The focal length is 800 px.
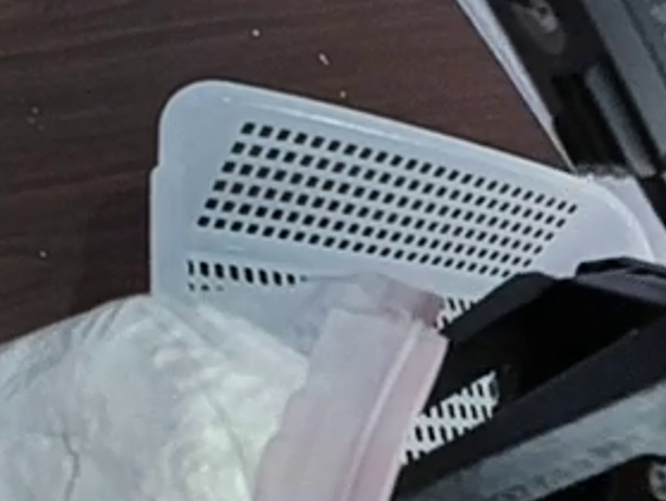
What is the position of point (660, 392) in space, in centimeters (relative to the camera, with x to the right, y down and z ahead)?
(4.5, 1.9, 10.4)

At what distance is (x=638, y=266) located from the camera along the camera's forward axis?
16.6cm

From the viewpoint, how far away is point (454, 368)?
0.15 meters

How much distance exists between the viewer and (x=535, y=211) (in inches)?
20.79

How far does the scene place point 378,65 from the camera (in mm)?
658

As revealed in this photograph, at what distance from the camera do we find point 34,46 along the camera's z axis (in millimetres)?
490

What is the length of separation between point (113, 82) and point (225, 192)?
129 mm

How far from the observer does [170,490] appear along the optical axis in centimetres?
11.2

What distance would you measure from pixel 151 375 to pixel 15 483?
0.108 feet

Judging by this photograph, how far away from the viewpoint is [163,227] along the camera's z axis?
1.135ft

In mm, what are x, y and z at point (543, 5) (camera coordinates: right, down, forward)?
(35, -41, 127)

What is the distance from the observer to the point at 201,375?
0.12m

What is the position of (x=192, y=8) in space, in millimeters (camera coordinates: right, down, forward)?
(-106, -183, 581)

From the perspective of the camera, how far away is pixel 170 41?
551mm

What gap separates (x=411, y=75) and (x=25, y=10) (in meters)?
0.33
